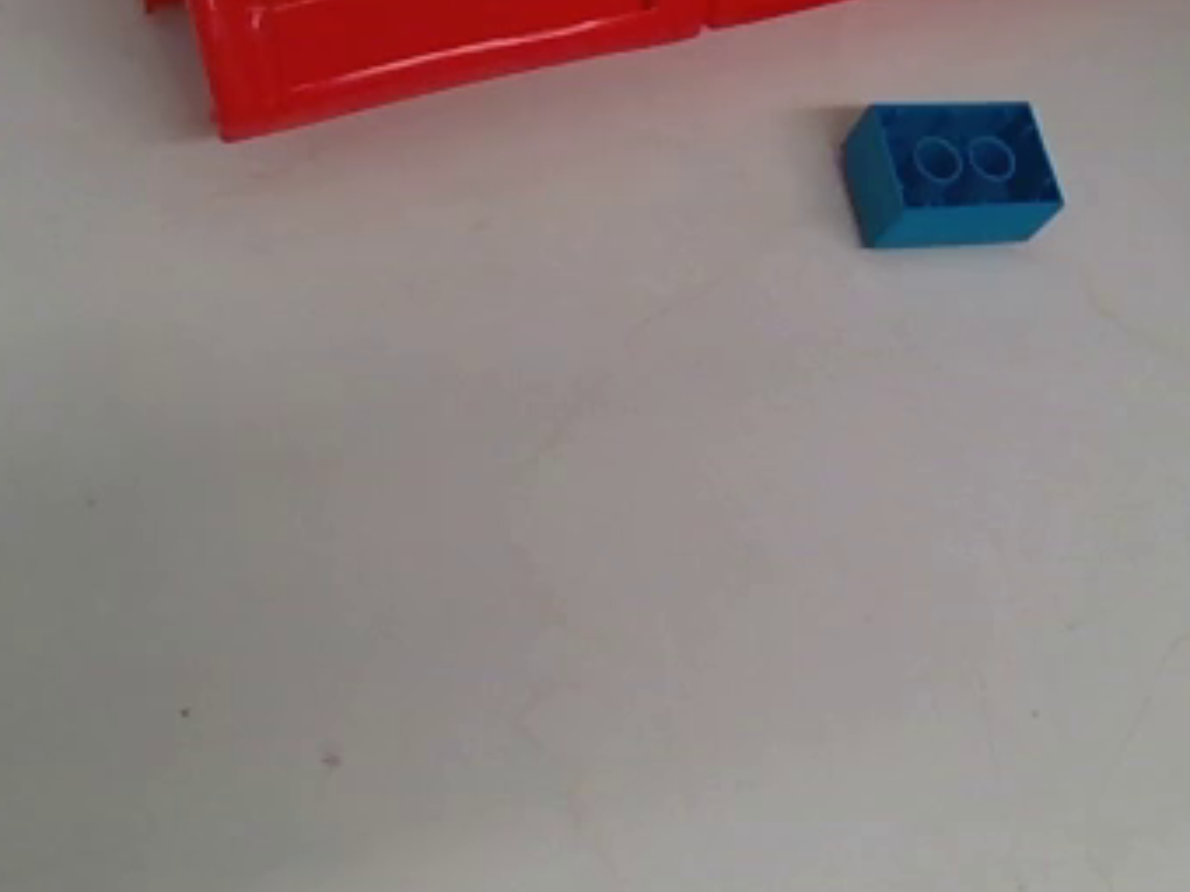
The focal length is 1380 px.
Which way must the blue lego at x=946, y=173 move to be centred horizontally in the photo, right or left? left
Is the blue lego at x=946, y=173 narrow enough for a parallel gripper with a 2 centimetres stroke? no
